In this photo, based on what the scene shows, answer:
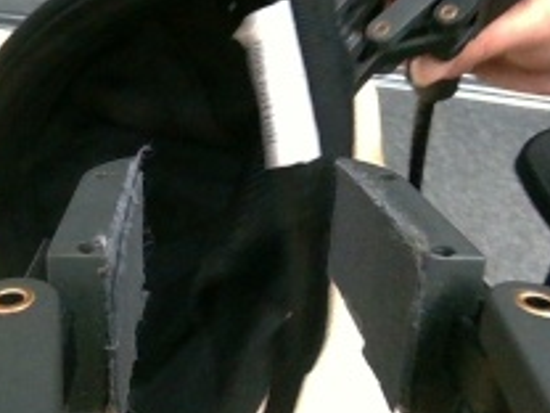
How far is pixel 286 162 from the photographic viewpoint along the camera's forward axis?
5.44 inches

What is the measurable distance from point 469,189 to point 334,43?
1190 mm

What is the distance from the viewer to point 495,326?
0.233ft

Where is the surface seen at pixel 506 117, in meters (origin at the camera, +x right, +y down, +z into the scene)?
(0.529, -0.208, 1.412)

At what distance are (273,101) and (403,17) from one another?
0.305 feet

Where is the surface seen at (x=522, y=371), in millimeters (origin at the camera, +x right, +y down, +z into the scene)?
(25, 17, 64)

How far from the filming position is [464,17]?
205 millimetres

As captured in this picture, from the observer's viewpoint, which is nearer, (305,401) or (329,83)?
(329,83)

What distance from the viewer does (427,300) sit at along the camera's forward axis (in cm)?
7.8

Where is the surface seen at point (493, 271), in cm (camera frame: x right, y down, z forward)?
(40.4, 12.0, 116.4)

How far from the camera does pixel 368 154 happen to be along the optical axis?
1.269ft

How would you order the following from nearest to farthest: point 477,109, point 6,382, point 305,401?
point 6,382 → point 305,401 → point 477,109

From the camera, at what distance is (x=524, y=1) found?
24.1 centimetres

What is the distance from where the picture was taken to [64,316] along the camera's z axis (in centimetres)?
6.7

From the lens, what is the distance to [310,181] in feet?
0.450

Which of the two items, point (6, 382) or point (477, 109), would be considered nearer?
point (6, 382)

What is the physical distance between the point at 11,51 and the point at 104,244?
0.104m

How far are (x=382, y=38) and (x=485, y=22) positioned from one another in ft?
0.155

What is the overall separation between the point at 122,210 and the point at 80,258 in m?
0.015

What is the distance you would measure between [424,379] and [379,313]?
0.43 inches

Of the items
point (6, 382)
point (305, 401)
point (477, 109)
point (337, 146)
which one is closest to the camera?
point (6, 382)

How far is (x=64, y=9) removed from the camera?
0.148 meters

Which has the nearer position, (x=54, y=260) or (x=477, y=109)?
(x=54, y=260)
